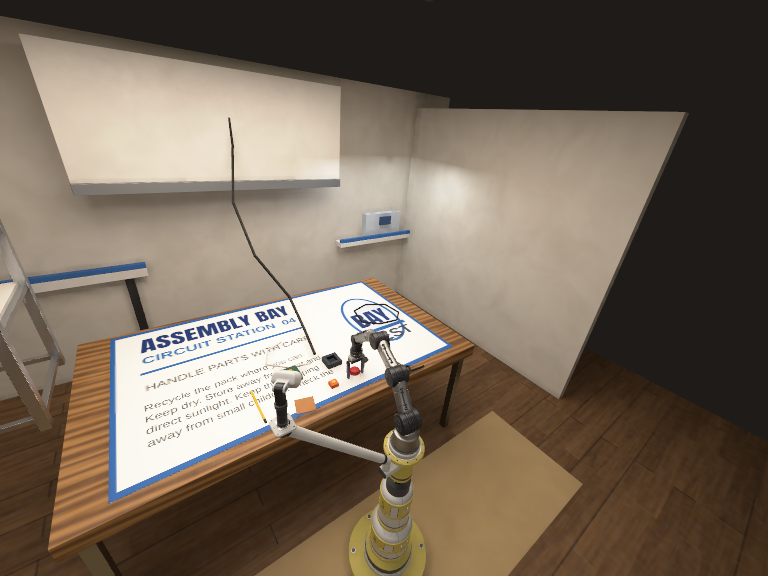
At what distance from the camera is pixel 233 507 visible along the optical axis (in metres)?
1.89

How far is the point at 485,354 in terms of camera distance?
3.42 metres

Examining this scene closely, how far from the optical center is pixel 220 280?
302.4 centimetres

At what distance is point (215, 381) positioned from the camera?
1.69 metres

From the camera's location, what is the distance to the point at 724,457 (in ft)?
8.15

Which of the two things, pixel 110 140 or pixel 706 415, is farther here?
pixel 706 415

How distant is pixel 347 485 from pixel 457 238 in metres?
2.51

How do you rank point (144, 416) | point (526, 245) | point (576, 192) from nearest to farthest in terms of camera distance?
point (144, 416) < point (576, 192) < point (526, 245)

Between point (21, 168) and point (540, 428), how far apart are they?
406.9 cm

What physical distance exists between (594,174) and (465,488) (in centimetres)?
236.8

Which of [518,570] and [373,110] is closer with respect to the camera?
[518,570]

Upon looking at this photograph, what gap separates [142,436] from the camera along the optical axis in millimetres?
1373

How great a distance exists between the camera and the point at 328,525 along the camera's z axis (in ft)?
6.03

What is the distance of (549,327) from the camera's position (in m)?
2.83

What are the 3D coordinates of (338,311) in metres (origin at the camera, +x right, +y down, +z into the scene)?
(-0.345, 0.178, 2.418)

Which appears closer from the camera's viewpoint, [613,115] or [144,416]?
[144,416]

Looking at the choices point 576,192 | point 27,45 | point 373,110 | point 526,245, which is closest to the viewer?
point 27,45

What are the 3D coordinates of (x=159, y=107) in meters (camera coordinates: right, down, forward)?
(-1.429, -1.149, 2.031)

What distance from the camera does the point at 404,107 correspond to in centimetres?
344.3

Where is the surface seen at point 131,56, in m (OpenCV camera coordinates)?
(-1.479, -1.356, 1.869)

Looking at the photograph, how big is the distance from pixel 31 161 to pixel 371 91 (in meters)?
2.65

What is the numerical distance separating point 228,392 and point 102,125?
177.6 centimetres

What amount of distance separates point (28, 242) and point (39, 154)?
1.958 ft
